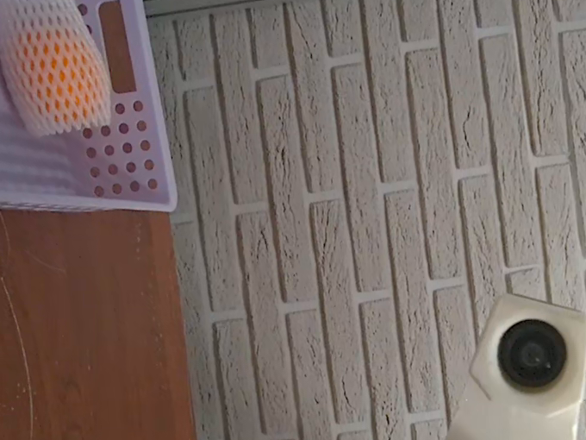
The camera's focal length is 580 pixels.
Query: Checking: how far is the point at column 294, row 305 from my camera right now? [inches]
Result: 28.2 in
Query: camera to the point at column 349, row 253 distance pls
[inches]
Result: 27.7 in
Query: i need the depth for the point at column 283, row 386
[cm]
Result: 70.7 cm
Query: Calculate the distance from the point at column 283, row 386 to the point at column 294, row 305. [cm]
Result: 9.2 cm
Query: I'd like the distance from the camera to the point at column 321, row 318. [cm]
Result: 70.3 cm
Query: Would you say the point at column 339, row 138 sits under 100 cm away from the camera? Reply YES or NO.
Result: YES
